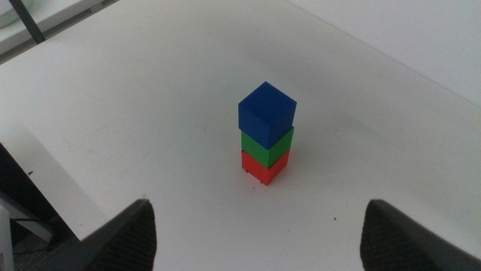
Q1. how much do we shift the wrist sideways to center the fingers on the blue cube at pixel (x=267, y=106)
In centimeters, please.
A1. About 2.4 cm to the right.

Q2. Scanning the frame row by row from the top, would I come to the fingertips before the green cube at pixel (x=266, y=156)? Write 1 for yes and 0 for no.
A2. 0.

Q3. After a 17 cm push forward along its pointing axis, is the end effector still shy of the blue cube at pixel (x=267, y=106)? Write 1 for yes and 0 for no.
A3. 1

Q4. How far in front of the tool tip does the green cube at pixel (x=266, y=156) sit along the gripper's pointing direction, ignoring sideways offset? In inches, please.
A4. Roughly 11.7 in.

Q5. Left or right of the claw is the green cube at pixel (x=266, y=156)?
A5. Confirmed: right.

